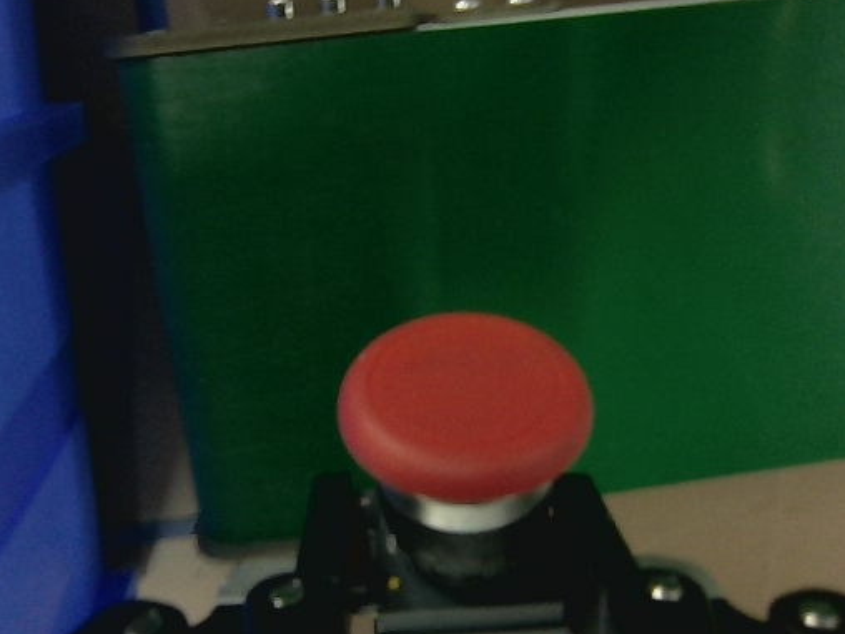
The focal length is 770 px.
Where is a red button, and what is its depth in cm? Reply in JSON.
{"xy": [464, 408], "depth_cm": 13.1}
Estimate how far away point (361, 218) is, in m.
0.21
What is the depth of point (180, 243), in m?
0.21
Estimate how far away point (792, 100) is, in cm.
21.5
